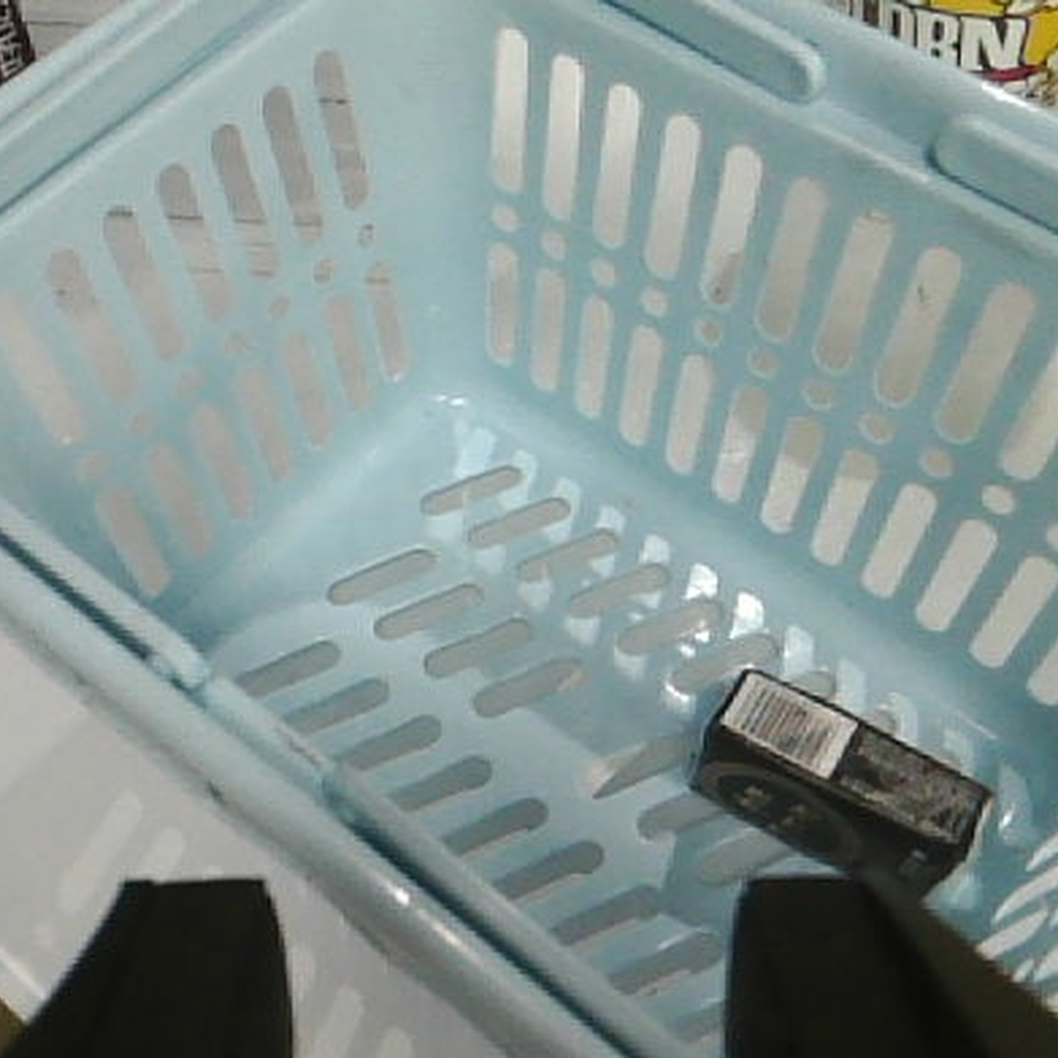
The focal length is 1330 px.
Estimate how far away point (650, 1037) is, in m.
0.202
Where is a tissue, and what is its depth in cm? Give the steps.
Pixel: (840, 783)
Endpoints: (711, 720), (966, 857)
Size in pixels = sqrt((966 - 711)**2 + (857 - 720)**2) = 289 px
Physical size ~ 7.3 cm
Depth = focal length * physical size / size in pixels = 1330 * 7.3 / 289 = 33.6 cm
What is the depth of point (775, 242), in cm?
34.9
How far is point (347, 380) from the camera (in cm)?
44.6
